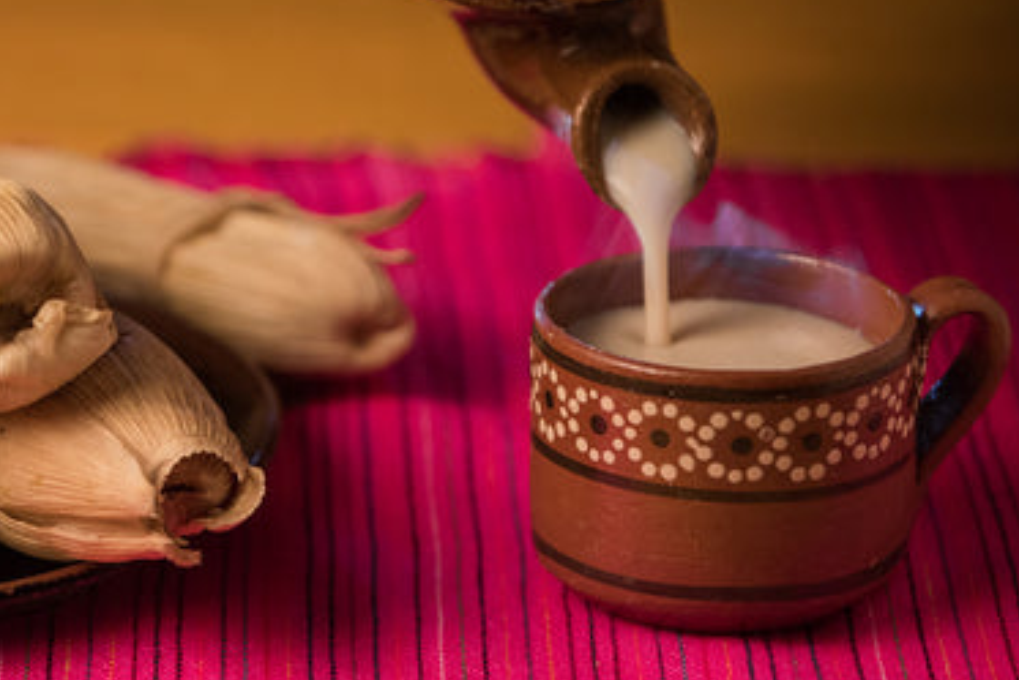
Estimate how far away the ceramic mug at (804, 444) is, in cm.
66.9
